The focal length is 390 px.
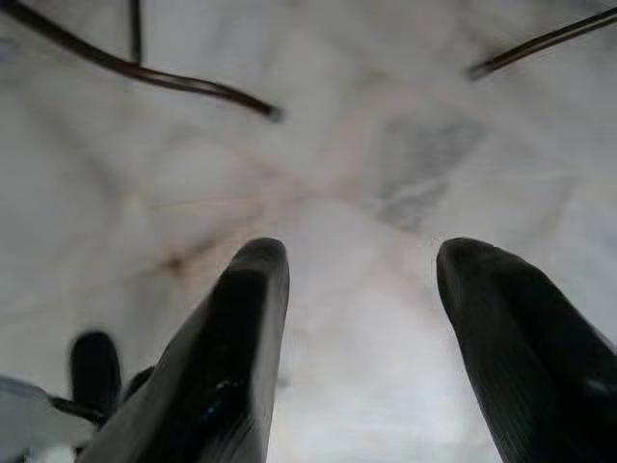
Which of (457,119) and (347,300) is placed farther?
(457,119)

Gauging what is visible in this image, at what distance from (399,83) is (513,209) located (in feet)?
1.053

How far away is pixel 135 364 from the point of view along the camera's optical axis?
1.955 ft

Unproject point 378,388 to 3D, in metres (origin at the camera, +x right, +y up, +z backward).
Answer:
(0.104, -0.253, -0.612)

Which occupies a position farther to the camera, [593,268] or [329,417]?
[593,268]

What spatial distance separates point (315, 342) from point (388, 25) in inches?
24.59

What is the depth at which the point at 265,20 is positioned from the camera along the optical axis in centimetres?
76.7

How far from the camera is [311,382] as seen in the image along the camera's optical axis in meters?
0.611

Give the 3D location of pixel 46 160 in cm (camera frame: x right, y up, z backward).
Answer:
(-50.3, 12.7, -72.8)

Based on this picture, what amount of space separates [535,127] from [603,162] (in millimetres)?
145

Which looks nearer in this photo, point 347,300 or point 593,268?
point 347,300

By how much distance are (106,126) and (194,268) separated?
0.338m

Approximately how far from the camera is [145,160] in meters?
0.713

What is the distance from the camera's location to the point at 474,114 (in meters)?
0.749

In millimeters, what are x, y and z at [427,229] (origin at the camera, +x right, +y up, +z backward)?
(198, -3, -671)

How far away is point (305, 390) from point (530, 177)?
0.565 metres

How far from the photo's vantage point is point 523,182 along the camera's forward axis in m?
0.731

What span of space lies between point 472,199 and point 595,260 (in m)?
0.255

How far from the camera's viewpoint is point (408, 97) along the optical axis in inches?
29.49

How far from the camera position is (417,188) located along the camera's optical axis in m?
0.695

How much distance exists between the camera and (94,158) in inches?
28.47
